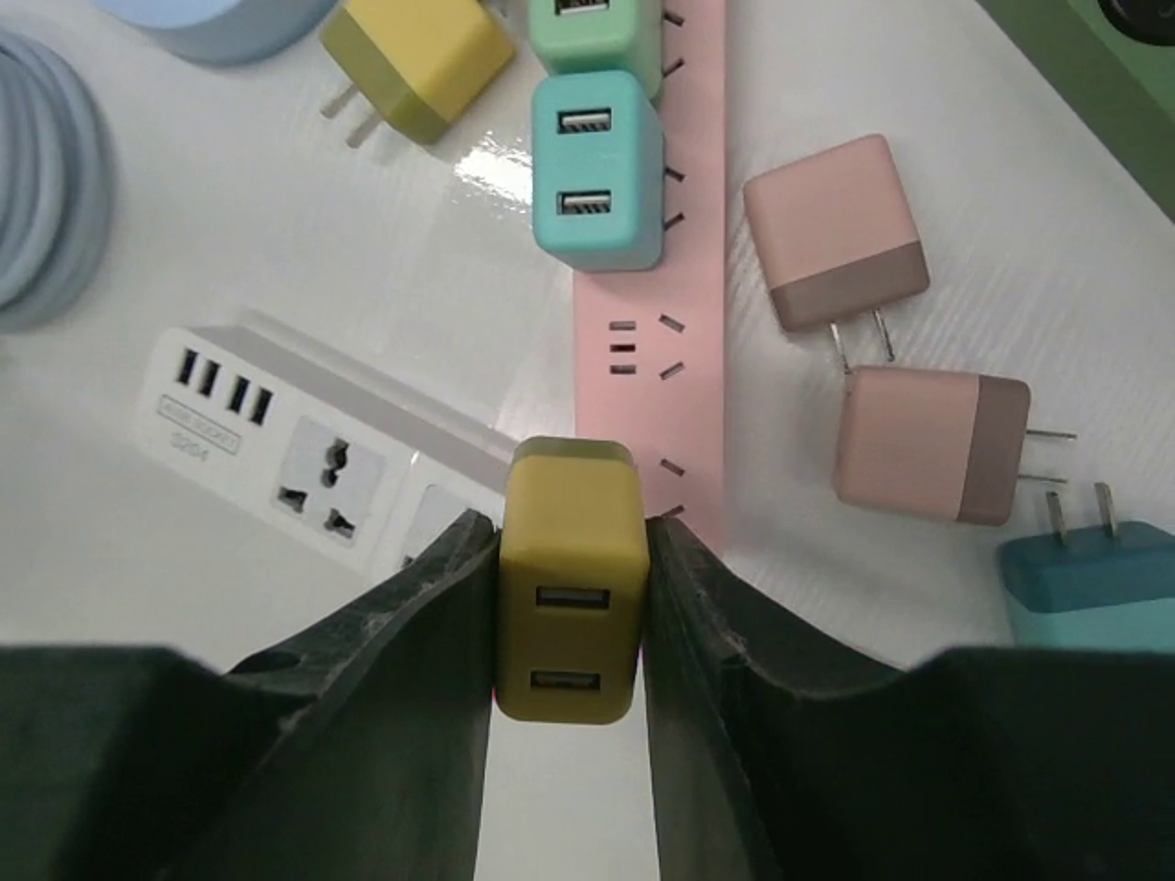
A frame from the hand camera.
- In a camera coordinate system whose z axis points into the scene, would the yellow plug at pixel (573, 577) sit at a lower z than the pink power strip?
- yes
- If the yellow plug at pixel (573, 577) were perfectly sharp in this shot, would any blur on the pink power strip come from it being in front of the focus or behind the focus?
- behind the focus
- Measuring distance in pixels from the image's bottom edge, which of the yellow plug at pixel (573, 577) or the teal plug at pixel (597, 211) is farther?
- the teal plug
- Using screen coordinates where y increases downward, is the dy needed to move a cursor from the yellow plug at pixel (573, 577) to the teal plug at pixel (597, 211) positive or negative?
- negative
